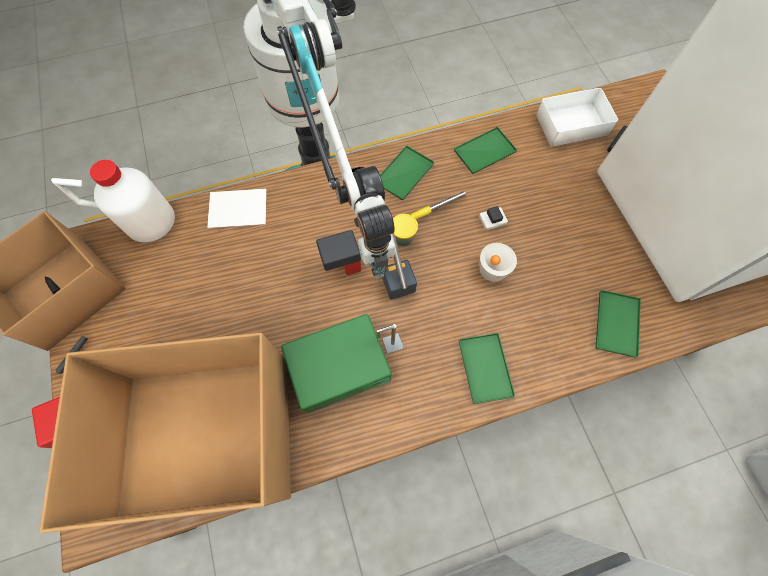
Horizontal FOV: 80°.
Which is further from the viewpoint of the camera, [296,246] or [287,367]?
[296,246]

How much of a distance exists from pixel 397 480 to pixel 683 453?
4.469 feet

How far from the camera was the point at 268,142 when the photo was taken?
2848mm

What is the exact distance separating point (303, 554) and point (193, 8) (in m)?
3.58

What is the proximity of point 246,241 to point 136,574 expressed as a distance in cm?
154.4

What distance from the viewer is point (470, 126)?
1.93m

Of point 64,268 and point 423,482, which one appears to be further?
point 423,482

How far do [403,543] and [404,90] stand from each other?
103.23 inches

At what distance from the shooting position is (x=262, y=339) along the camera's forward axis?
1.23m

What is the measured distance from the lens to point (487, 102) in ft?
9.74

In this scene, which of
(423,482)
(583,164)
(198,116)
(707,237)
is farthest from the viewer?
(198,116)

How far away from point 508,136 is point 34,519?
8.821ft

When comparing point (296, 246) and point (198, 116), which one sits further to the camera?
point (198, 116)

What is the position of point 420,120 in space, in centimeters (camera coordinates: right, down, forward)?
(23.3, -106.8, 291.2)

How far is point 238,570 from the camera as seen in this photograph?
6.520ft

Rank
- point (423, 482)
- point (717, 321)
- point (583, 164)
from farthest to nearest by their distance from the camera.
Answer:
point (423, 482) → point (583, 164) → point (717, 321)

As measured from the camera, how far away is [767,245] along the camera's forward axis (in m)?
1.23

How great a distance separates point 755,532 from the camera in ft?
6.70

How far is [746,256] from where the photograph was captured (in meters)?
1.30

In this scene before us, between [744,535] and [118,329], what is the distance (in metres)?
2.75

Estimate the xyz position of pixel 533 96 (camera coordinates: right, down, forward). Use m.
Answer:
(0.977, -1.252, 2.986)

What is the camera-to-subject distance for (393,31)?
3.21m

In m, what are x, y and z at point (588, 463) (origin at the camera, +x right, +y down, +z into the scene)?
(0.962, 0.826, 2.149)
